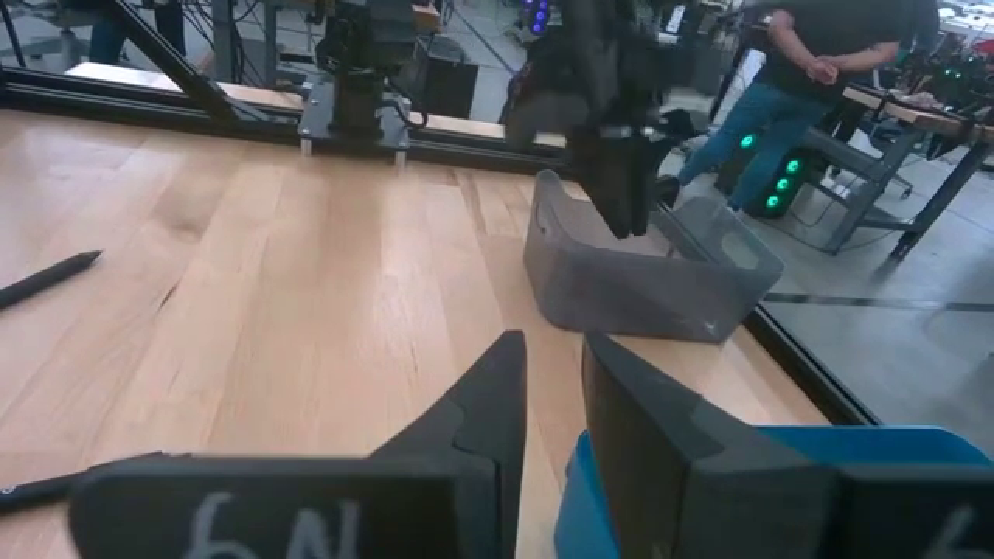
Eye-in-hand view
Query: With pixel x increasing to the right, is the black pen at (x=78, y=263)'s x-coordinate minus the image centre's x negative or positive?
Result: Negative
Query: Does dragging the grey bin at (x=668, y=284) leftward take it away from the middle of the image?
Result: No
